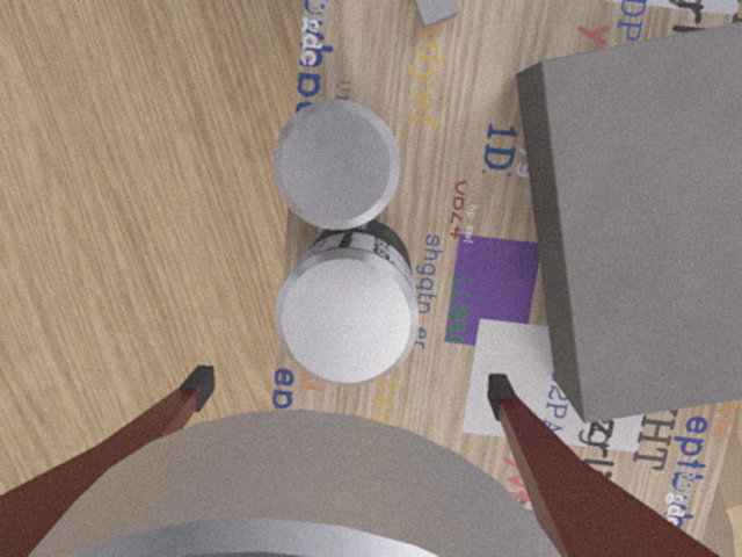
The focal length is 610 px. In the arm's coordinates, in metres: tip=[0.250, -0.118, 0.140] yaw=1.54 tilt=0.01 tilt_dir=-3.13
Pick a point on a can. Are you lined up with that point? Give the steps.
Can: at (349, 306)
Spot straight below the gripper: (364, 300)
Offset right in the image ≈ -0.006 m
Offset up in the image ≈ -0.003 m
Image right, in the arm's axes = (cos(yaw), sin(yaw)) = (cos(1.54), sin(1.54)) = (0.031, 1.000)
Image up, in the arm's axes = (-sin(yaw), cos(yaw)) = (-1.000, 0.031)
Move = offset right * image right + offset up * image up = -0.006 * (0.031, 1.000) + (-0.003) * (-1.000, 0.031) = (0.003, -0.006) m
Target = tip + move = (0.250, -0.118) + (0.003, -0.006) = (0.253, -0.124) m
Distance to move = sqrt(0.003^2 + (-0.006)^2) = 0.007 m
Lined up (within 0.02 m)? 0.007 < 0.02, so yes
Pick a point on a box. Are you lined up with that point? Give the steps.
Box: at (640, 219)
Spot straight below the gripper: (364, 300)
Offset right in the image ≈ 0.142 m
Offset up in the image ≈ 0.031 m
Image right, in the arm's axes = (cos(yaw), sin(yaw)) = (cos(1.54), sin(1.54)) = (0.031, 1.000)
Image up, in the arm's axes = (-sin(yaw), cos(yaw)) = (-1.000, 0.031)
Move = offset right * image right + offset up * image up = 0.142 * (0.031, 1.000) + 0.031 * (-1.000, 0.031) = (-0.027, 0.143) m
Target = tip + move = (0.250, -0.118) + (-0.027, 0.143) = (0.223, 0.025) m
Distance to move = sqrt((-0.027)^2 + 0.143^2) = 0.146 m
Lined up (within 0.02 m)? 0.146 >= 0.02, so no
